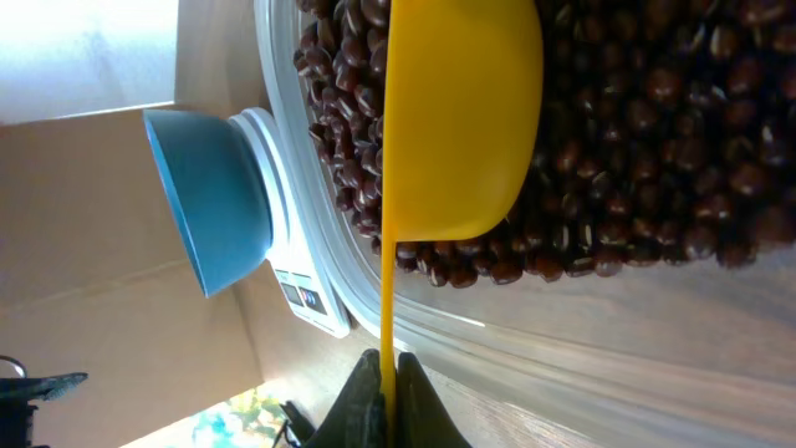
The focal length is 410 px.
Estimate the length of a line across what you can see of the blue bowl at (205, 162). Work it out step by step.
Actual span ≈ 14.2 cm
Opposite edges: (187, 112), (246, 275)
Span in pixels = √((246 - 187)² + (275 - 112)²) = 173 px
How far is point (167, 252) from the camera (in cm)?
106.2
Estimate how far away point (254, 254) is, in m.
0.343
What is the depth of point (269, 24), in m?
0.119
